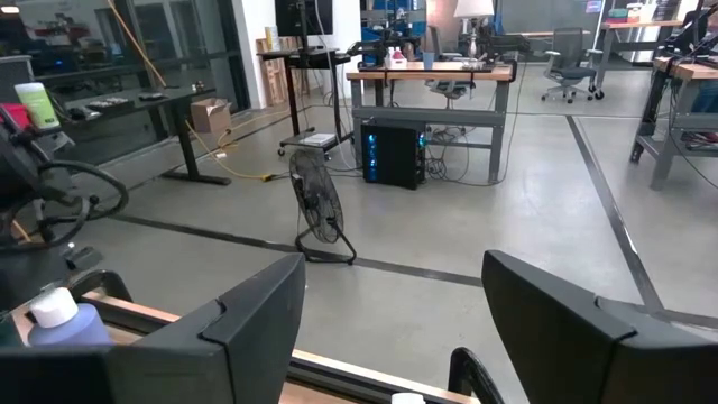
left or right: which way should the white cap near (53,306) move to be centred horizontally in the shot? Right
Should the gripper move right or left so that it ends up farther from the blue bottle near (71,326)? Right
